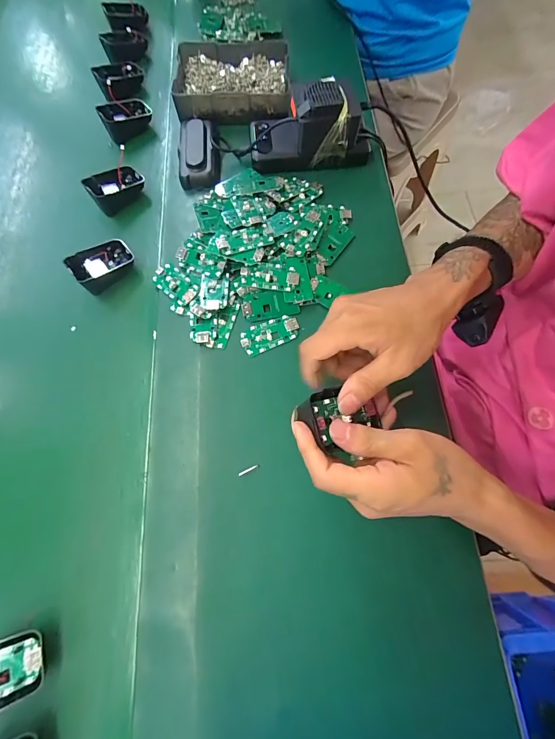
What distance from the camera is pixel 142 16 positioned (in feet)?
1.744

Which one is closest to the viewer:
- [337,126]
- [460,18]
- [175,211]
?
[337,126]

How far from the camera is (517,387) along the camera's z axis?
0.398m

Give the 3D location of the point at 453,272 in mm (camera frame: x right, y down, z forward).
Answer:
(150, -86, 294)

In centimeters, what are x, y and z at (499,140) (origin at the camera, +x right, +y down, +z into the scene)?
(94.0, -98.4, 139.5)

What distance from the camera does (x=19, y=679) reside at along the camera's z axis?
29.4cm

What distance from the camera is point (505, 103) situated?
1344 millimetres

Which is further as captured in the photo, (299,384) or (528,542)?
(299,384)

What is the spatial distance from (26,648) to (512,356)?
1.788ft

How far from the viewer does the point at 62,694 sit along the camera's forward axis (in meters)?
0.310

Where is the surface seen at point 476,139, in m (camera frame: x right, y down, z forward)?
(0.829, -0.968, 1.366)

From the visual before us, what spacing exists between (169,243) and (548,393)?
0.456 meters

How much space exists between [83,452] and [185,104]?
0.459 m

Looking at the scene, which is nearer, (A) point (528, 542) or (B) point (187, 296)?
(A) point (528, 542)

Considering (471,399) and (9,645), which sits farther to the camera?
(471,399)

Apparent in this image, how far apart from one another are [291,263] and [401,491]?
253 mm

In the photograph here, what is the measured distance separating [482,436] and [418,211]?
95.3cm

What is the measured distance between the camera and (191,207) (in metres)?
0.422

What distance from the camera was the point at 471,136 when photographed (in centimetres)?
135.4

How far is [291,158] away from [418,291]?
271mm

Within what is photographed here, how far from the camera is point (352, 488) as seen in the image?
23.8 centimetres

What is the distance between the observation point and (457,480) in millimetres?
247

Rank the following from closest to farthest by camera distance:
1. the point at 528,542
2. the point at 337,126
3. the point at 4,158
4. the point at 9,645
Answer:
the point at 528,542 < the point at 9,645 < the point at 337,126 < the point at 4,158
